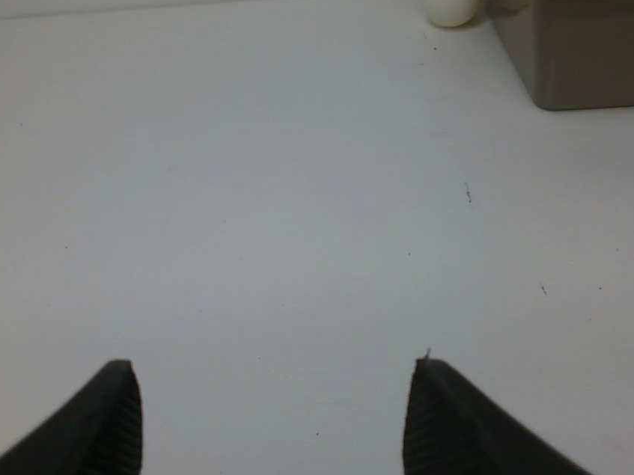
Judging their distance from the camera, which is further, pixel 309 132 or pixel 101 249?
pixel 309 132

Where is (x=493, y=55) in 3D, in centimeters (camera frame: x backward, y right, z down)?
(-45.2, 11.4, -11.8)

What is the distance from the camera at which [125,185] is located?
0.36 meters

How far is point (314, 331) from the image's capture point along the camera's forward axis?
0.29 metres

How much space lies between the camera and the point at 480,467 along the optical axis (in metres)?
0.09

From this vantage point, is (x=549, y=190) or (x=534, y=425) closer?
(x=534, y=425)

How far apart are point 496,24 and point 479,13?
0.04 meters

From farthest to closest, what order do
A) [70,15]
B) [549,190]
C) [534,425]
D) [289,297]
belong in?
[70,15] → [549,190] → [289,297] → [534,425]

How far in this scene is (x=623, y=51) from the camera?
366 mm

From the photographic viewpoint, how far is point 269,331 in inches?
11.33

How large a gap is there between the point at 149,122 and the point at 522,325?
246 millimetres

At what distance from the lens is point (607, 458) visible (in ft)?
0.81

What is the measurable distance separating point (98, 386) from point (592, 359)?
22.8cm

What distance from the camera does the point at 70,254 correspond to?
12.72 inches

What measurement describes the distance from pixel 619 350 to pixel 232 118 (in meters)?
0.24

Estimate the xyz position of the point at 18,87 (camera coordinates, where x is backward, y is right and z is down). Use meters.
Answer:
(-0.447, -0.203, -0.103)

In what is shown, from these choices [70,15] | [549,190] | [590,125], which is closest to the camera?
[549,190]

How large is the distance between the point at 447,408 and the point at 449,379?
0.035ft

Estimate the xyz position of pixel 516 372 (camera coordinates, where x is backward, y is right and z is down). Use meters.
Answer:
(-0.273, 0.078, 0.053)

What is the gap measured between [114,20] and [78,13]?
1.42 inches

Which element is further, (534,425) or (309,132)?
(309,132)

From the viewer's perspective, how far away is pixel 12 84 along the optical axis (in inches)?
17.75

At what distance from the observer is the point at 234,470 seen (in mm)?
243
